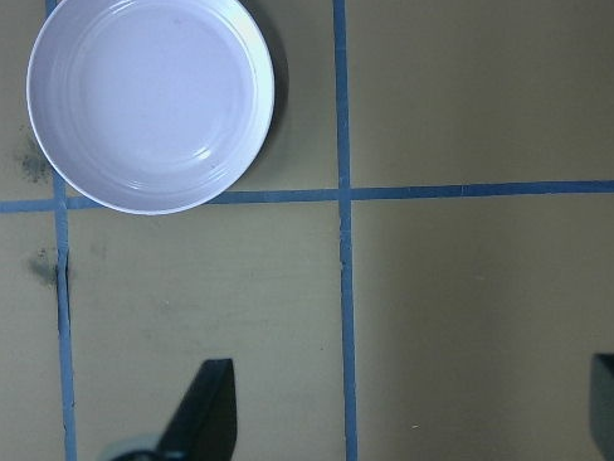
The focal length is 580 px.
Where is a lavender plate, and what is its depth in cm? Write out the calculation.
Location: (150, 86)
Endpoints: (27, 89), (274, 89)
Span in pixels = 274 - 27 = 247 px
True span ≈ 19.8 cm
Distance = focal length * true span / span in pixels = 580 * 19.8 / 247 = 46.5 cm
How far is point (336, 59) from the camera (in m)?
0.48
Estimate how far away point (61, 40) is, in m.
0.47
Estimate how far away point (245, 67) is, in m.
0.48
